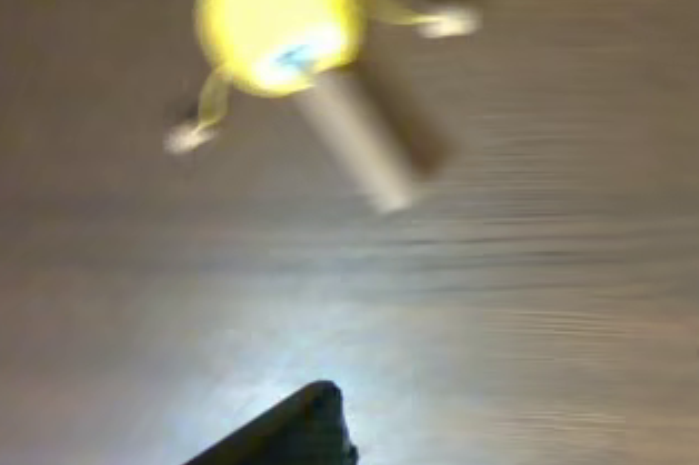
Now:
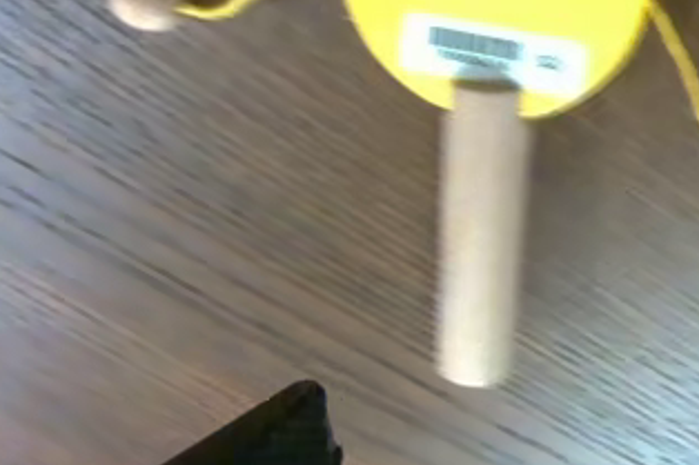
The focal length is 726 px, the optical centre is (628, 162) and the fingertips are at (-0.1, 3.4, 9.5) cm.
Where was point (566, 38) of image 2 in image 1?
[322, 25]
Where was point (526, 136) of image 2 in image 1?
[347, 78]
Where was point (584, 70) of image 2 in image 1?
[338, 32]
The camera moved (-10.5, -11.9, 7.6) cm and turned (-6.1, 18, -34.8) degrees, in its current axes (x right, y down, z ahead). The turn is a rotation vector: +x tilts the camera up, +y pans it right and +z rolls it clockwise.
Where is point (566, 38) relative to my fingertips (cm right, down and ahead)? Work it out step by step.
Match in image 1: (322, 25)
Lens distortion: small
With the camera's turn undone = (322, 25) rotated by (6.1, -18, 34.8) degrees = (201, -351)
Parallax in y = -351 − 38 = -389 px
Pixels from centre = -351 − 162 = -513 px
Depth = (focal length × move down − pixels from centre × move ahead) ÷ parallax = (726 × (-11.9) − (-513) × 7.6) ÷ (-389) = (-8639.4 − (-3898.8)) ÷ (-389) = -4740.6 ÷ (-389) = 12.2 cm
Right of the camera = (x − centre x) × depth ÷ focal length = (566 − 628) × 12.2 ÷ 726 = -1.0 cm
Down from the camera = (y − centre y) × depth ÷ focal length = (38 − 162) × 12.2 ÷ 726 = -2.1 cm
Offset = (right, down, depth) − fingertips = (-1.0, -2.1, 12.2) − (-0.1, 3.4, 9.5) = (-0.9, -5.5, 2.7) cm
Is that point where the fingertips would close? no
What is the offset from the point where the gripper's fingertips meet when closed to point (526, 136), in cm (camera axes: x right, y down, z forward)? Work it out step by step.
Match in image 1: (347, 78)
Lens distortion: small
With the camera's turn undone = (347, 78) rotated by (6.1, -18, 34.8) degrees = (194, -275)
Parallax in y = -275 − 136 = -411 px
Pixels from centre = -275 − 162 = -437 px
Depth = (focal length × move down − pixels from centre × move ahead) ÷ parallax = (726 × (-11.9) − (-437) × 7.6) ÷ (-411) = (-8639.4 − (-3321.2)) ÷ (-411) = -5318.2 ÷ (-411) = 12.9 cm
Right of the camera = (x − centre x) × depth ÷ focal length = (526 − 628) × 12.9 ÷ 726 = -1.8 cm
Down from the camera = (y − centre y) × depth ÷ focal length = (136 − 162) × 12.9 ÷ 726 = -0.5 cm
Offset = (right, down, depth) − fingertips = (-1.8, -0.5, 12.9) − (-0.1, 3.4, 9.5) = (-1.7, -3.9, 3.4) cm
Is that point where the fingertips would close? no
